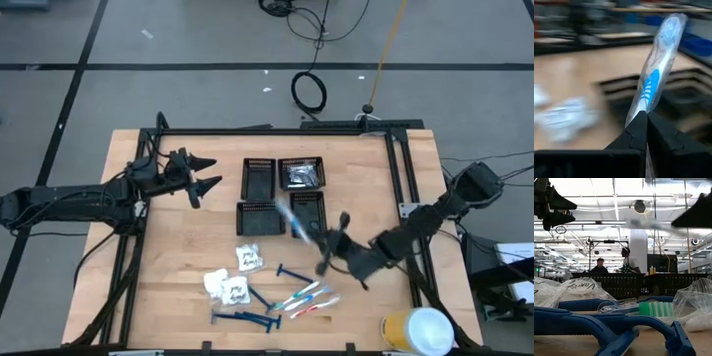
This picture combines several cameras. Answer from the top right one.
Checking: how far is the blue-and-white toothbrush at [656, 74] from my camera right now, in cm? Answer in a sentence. The blue-and-white toothbrush at [656, 74] lies at roughly 13.6 centimeters from the camera.
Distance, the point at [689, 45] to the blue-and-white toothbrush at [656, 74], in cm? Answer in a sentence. The real-world distance between the point at [689, 45] and the blue-and-white toothbrush at [656, 74] is approximately 328.5 centimeters.
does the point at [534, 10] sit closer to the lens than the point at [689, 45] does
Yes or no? yes
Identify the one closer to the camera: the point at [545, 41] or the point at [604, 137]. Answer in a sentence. Of the point at [545, 41] and the point at [604, 137], the shallower in depth is the point at [604, 137].
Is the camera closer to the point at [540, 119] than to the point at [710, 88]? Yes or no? yes
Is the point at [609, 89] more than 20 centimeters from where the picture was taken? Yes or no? yes
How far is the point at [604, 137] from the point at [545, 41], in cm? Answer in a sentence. The real-world distance between the point at [604, 137] and the point at [545, 41] is approximately 48.6 centimeters.
